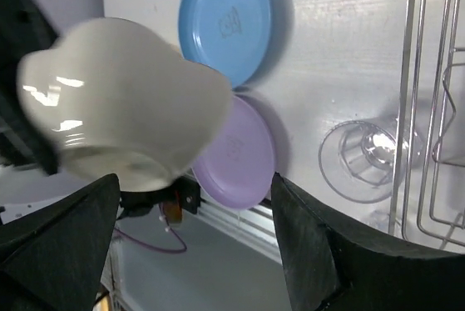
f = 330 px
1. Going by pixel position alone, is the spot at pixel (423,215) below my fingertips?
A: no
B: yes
B: yes
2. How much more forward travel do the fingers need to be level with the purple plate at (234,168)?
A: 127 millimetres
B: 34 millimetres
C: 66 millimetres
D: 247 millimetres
D: 247 millimetres
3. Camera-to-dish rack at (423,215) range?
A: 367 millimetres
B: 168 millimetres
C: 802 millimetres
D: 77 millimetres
A: 367 millimetres
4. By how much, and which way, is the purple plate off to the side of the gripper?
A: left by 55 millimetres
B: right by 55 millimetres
B: right by 55 millimetres
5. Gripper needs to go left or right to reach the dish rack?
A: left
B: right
B: right
